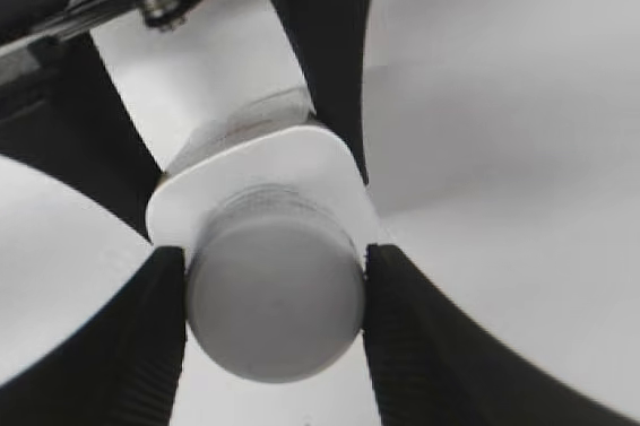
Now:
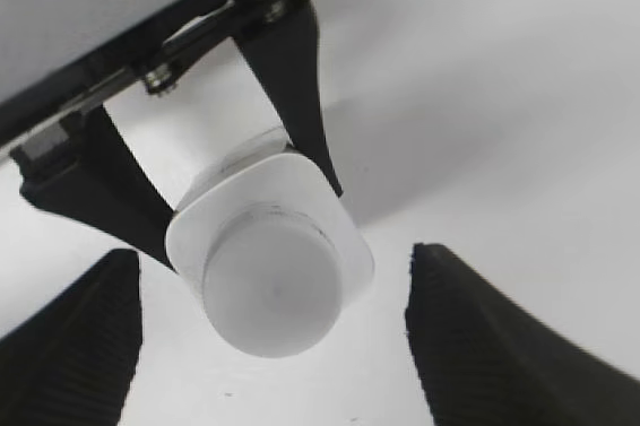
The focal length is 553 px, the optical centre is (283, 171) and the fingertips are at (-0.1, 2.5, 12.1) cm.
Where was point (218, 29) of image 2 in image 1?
out of view
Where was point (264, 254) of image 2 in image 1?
[268, 253]
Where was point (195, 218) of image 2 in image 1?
[185, 191]
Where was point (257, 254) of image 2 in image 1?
[259, 253]
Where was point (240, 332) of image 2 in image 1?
[228, 345]
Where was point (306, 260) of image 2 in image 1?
[320, 268]
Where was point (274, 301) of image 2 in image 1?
[274, 315]
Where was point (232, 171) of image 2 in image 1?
[241, 138]
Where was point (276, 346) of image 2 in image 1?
[270, 369]
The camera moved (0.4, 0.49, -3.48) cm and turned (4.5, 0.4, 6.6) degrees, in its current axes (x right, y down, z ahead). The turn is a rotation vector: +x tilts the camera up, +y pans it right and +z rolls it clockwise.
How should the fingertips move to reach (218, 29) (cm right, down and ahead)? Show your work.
In image 1: out of view, so can't triangulate
Depth: about 16.9 cm
Right of the camera = (x - centre x) * depth / focal length = (218 - 283) * 16.9 / 553 = -2.0 cm
Down from the camera = (y - centre y) * depth / focal length = (29 - 171) * 16.9 / 553 = -4.3 cm
From the fingertips = (right, down, depth) - fingertips = (-2.0, -4.3, 16.9) - (-0.1, 2.5, 12.1) = (-1.9, -6.8, 4.8) cm
Between the fingers? no
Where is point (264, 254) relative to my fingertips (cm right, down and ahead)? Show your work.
In image 1: (268, 253)
Lens distortion: small
With the camera's turn undone = (268, 253) rotated by (-4.5, -0.4, -6.6) degrees = (276, 299)
Disparity in y = 299 - 254 = 45 px
Pixels from centre = 299 - 171 = 128 px
Depth = (focal length * move down - pixels from centre * move ahead) / disparity = (553 * 0.49 - 128 * (-3.48)) / 45 = (270.97 - (-445.44)) / 45 = 716.41 / 45 = 15.9 cm
Right of the camera = (x - centre x) * depth / focal length = (264 - 283) * 15.9 / 553 = -0.5 cm
Down from the camera = (y - centre y) * depth / focal length = (254 - 171) * 15.9 / 553 = 2.4 cm
From the fingertips = (right, down, depth) - fingertips = (-0.5, 2.4, 15.9) - (-0.1, 2.5, 12.1) = (-0.4, -0.1, 3.8) cm
Between the fingers? no
